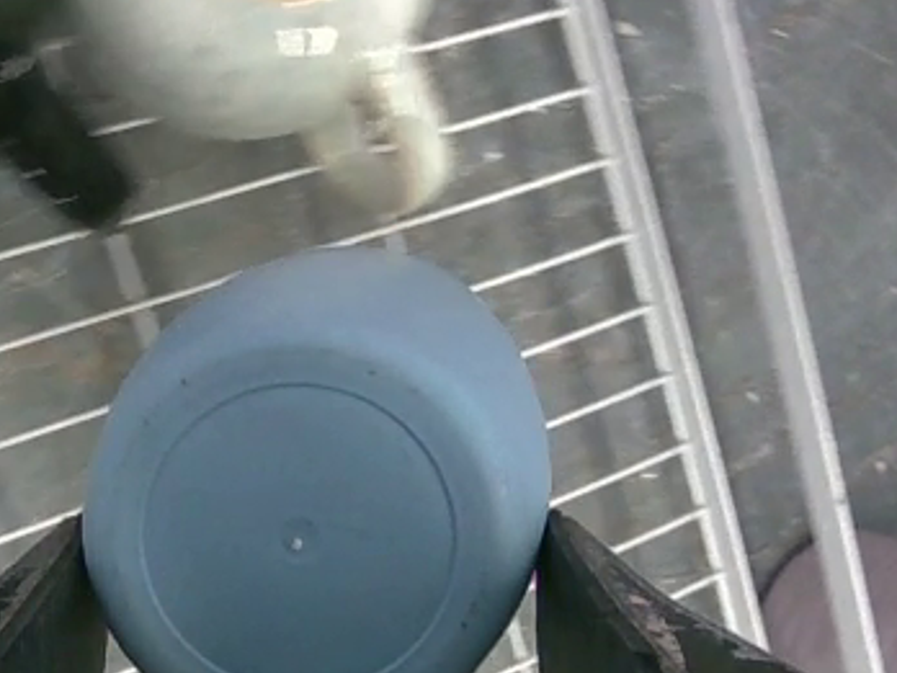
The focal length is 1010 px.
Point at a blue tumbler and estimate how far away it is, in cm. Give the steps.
Position in the image: (315, 511)
Edges: (103, 435), (535, 553)
Size in pixels = √((535 - 103)² + (553 - 435)²) = 448 px
True size ≈ 5.3 cm
Depth = focal length × true size / size in pixels = 1010 × 5.3 / 448 = 11.9 cm
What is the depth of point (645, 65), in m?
0.399
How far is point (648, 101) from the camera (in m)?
0.401
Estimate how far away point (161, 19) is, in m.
0.222
